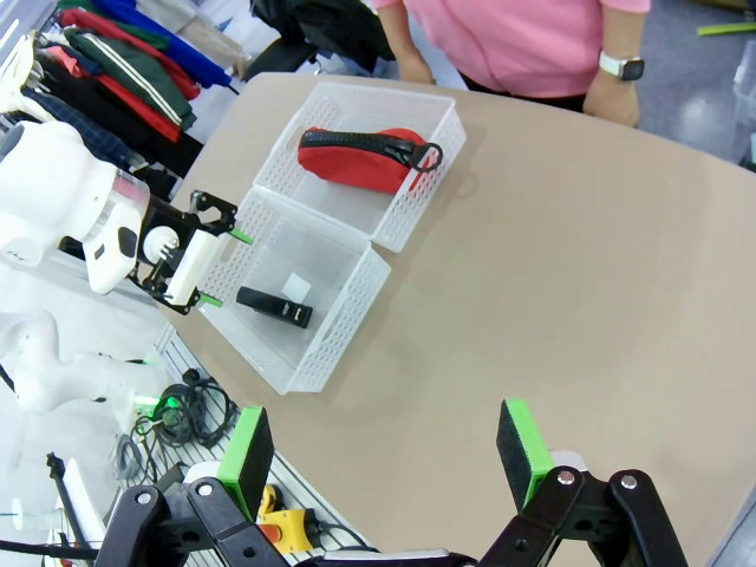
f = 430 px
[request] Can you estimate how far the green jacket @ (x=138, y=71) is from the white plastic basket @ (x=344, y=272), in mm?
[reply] Estimated: 1558mm.
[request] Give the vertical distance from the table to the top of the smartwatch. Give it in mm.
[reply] Its top is 20mm up.
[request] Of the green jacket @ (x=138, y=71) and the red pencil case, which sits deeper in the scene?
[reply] It would be the green jacket.
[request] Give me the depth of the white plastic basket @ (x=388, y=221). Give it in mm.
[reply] Depth: 507mm.
